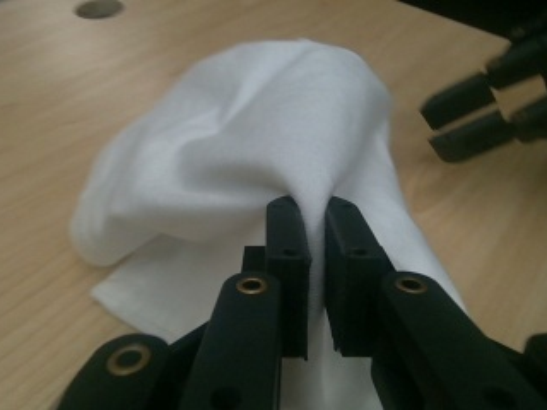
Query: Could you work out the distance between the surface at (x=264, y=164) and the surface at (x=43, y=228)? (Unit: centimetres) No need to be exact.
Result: I'd say 16cm.
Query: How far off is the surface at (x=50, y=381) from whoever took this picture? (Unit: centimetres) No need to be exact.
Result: 16cm or so.
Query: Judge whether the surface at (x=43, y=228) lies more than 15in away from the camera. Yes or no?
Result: no
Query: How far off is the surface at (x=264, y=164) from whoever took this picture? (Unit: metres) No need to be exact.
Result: Roughly 0.11m from the viewpoint.
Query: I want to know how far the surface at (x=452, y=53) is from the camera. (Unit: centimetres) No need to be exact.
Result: 35cm, roughly.
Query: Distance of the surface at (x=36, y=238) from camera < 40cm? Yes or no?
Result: yes
